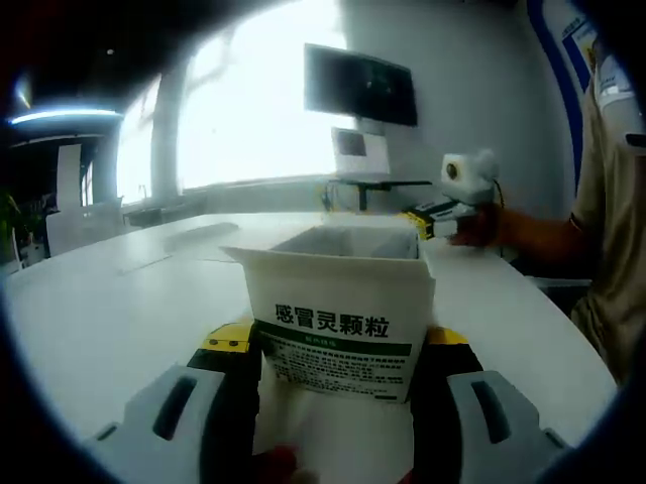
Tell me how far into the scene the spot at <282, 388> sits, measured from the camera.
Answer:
about 4.4 in
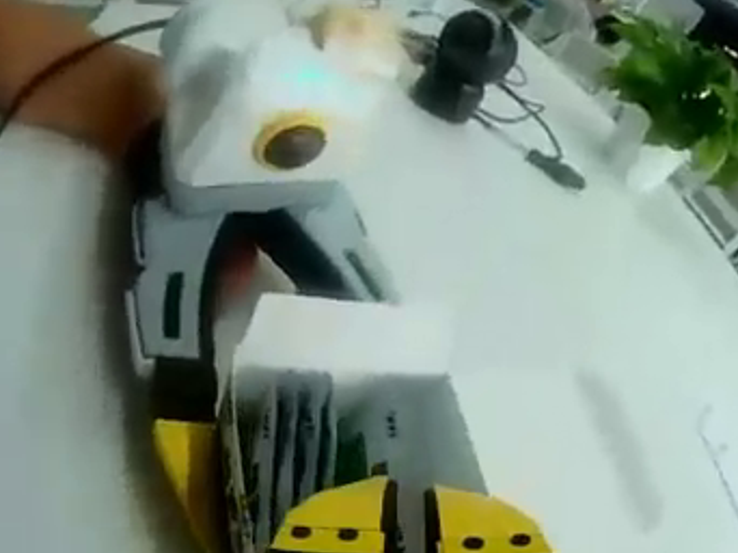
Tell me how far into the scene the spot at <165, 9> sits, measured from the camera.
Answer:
about 16.6 in
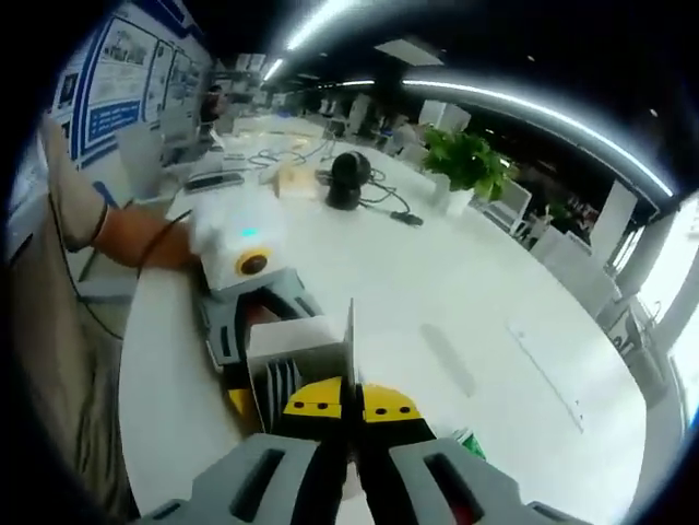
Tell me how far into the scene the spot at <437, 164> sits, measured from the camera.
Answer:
about 26.6 in
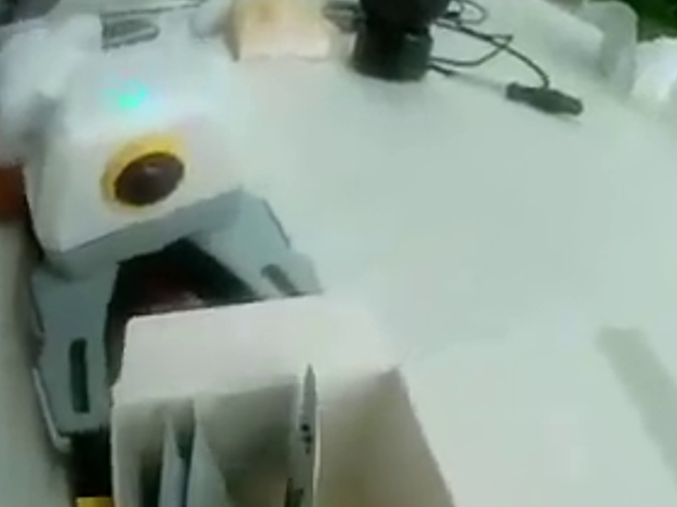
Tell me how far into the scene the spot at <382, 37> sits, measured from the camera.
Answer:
about 19.2 in
